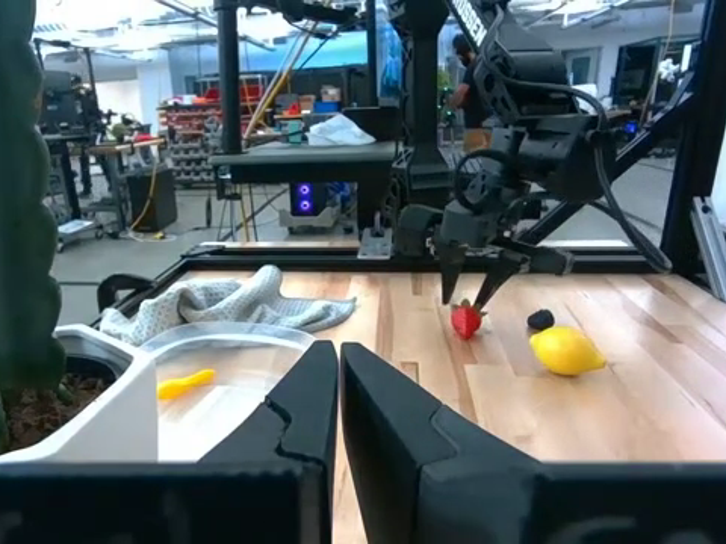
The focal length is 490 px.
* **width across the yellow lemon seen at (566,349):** 5 centimetres
